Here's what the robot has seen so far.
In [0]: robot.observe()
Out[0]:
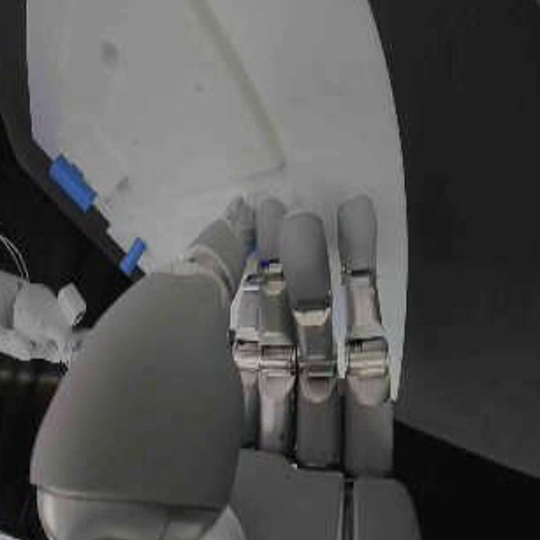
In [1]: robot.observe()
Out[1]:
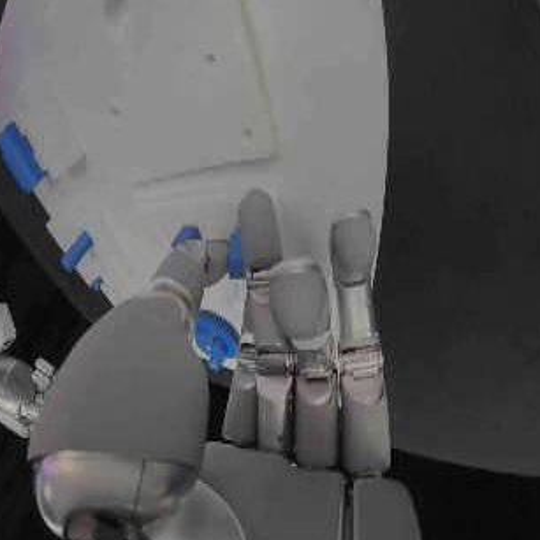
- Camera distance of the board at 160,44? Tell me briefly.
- I'd say 8.4 centimetres.
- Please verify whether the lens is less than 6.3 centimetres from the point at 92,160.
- no
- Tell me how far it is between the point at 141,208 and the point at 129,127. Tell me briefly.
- Approximately 6.0 centimetres.
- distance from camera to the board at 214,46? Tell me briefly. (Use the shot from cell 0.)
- Depth: 7.4 centimetres.
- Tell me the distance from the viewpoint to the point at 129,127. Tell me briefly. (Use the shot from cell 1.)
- Somewhere near 11.6 centimetres.
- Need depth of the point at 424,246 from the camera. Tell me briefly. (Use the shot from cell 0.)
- Around 10.9 centimetres.
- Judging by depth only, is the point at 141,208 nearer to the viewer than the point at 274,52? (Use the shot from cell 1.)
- no
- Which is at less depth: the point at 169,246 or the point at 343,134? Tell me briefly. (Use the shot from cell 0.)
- the point at 343,134
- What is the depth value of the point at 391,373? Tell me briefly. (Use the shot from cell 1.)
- Roughly 20.2 centimetres from the viewpoint.
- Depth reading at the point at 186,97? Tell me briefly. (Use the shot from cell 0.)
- The point at 186,97 sits about 9.4 centimetres away.
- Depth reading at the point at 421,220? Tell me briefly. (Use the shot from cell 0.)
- Around 10.1 centimetres.
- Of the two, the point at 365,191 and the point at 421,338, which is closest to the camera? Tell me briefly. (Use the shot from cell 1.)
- The point at 365,191, by the look of it.
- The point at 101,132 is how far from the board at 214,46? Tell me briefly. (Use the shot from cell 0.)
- Around 12.8 centimetres, point to point.
